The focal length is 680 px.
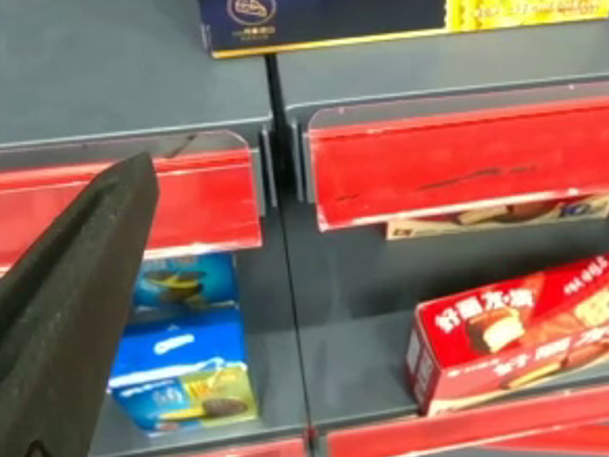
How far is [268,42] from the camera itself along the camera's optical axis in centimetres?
24.0

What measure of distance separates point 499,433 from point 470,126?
42.4cm

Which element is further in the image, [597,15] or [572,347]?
[572,347]

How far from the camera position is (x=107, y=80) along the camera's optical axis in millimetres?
242

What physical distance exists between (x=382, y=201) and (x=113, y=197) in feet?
0.473

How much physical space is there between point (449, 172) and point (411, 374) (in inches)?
13.80

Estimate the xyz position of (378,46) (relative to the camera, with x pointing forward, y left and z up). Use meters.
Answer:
(0.243, -0.027, 0.066)

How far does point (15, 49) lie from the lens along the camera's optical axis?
9.90 inches

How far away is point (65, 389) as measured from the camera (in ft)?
0.292

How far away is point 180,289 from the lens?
0.577 meters

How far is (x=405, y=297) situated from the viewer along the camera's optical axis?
0.617 m

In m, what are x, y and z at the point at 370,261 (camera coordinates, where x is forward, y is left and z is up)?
(0.636, -0.063, -0.032)

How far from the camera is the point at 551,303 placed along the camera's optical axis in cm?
49.7

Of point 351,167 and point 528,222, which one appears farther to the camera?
point 528,222

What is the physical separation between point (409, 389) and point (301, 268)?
0.489 ft

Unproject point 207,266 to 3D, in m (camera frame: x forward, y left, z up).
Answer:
(0.564, 0.077, -0.030)

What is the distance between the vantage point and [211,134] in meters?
0.229

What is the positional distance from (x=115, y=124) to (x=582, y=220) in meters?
0.531

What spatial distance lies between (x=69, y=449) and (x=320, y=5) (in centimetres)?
17.5

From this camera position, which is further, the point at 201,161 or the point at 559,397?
the point at 559,397

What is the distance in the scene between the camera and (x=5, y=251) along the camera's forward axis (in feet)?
0.794
